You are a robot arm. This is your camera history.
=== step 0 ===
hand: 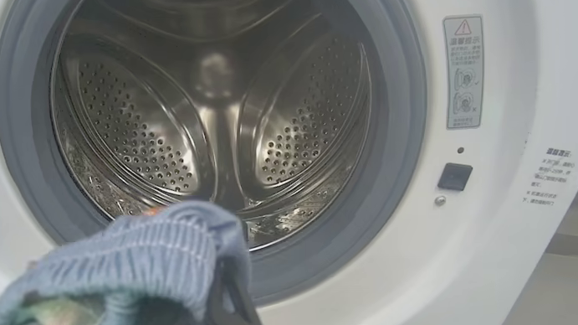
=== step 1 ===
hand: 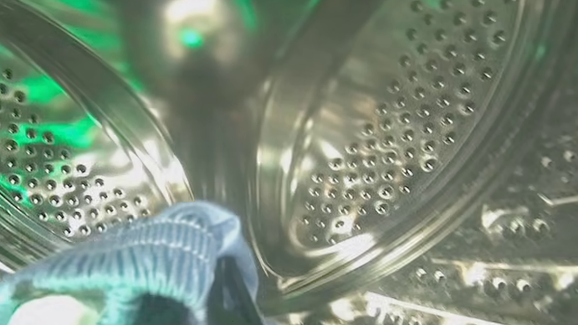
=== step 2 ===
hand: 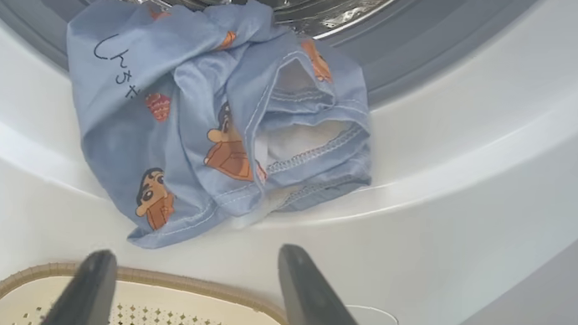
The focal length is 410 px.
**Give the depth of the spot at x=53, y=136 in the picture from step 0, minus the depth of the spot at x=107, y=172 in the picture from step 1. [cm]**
-4.7 cm

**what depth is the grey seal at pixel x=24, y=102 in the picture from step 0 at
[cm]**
26.3 cm

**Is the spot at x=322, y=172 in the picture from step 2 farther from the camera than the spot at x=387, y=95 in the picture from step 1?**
no

